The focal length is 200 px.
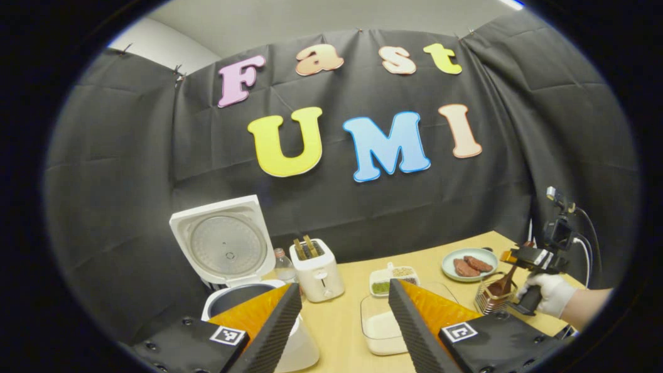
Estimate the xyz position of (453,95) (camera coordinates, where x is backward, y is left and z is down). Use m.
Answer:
(-0.844, -0.658, -0.582)

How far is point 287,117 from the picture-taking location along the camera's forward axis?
0.90 m

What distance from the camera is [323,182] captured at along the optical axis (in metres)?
0.91

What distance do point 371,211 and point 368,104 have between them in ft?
1.92

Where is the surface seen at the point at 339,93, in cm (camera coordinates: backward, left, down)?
(-88.2, -3.6, -51.8)

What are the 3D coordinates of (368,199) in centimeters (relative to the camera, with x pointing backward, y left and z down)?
(-90.9, -16.9, 6.7)

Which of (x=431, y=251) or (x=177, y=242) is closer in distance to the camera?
(x=177, y=242)

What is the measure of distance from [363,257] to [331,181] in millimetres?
459

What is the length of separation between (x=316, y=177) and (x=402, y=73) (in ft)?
2.55

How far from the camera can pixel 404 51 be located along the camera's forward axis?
2.750 ft

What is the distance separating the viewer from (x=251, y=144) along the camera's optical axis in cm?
90.4

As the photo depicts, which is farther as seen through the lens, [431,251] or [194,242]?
[431,251]

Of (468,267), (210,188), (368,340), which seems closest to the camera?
(368,340)

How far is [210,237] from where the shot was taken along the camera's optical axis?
447 mm

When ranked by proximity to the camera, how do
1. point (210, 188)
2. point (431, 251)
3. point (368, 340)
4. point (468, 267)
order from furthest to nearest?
point (210, 188) → point (431, 251) → point (468, 267) → point (368, 340)

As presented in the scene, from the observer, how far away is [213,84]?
35.07 inches

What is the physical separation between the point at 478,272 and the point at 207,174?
4.223 ft

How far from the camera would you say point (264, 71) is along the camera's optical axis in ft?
2.92

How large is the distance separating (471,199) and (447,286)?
0.59m

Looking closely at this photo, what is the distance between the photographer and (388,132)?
35.11 inches

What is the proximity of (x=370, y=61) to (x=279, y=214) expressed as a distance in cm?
101.6

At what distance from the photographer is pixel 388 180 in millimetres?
899

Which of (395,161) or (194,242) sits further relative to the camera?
(395,161)
